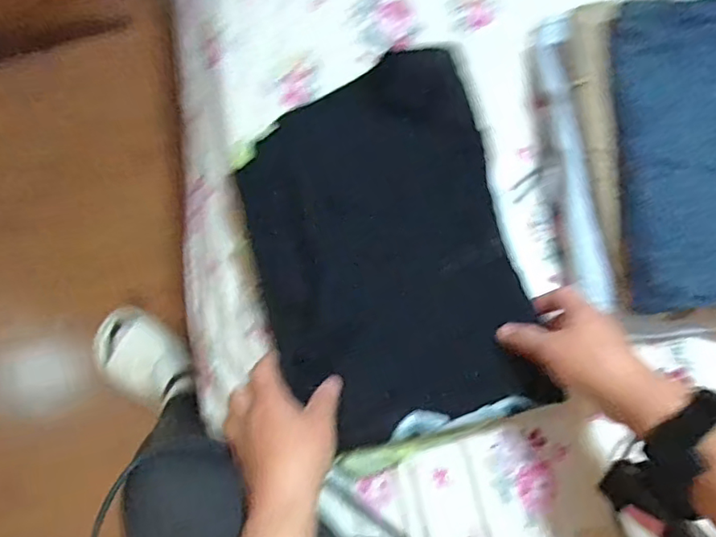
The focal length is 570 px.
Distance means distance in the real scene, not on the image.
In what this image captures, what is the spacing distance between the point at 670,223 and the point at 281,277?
1.076 ft

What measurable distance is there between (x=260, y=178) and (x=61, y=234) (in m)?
0.620

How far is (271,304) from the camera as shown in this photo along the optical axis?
49.8 centimetres

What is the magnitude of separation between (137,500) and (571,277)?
41.5 cm

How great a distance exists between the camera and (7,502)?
34.94 inches

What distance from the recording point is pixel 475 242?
1.663 feet

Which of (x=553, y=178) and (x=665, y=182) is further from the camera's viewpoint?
(x=553, y=178)

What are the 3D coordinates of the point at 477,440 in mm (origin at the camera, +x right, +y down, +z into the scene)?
(103, 148, 488)

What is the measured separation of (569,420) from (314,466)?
22.9 centimetres

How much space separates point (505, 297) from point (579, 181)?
0.411 feet

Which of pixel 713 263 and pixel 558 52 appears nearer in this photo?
pixel 713 263

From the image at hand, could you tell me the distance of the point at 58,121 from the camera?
989 millimetres

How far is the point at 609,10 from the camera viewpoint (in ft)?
1.603

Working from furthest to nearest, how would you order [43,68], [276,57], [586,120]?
[43,68], [276,57], [586,120]

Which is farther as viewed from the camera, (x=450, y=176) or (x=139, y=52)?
(x=139, y=52)

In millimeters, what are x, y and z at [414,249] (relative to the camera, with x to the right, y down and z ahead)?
(50, -17, 505)

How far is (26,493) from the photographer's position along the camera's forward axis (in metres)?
0.917

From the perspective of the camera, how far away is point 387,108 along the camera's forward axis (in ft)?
1.673

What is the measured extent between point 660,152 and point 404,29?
28.7cm

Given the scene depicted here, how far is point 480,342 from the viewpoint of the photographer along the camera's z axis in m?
0.488

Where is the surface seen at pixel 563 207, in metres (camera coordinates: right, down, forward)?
(0.188, -0.056, 0.519)

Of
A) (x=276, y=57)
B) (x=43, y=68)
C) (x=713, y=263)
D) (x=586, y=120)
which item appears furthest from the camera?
(x=43, y=68)

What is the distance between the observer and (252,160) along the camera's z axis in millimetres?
508
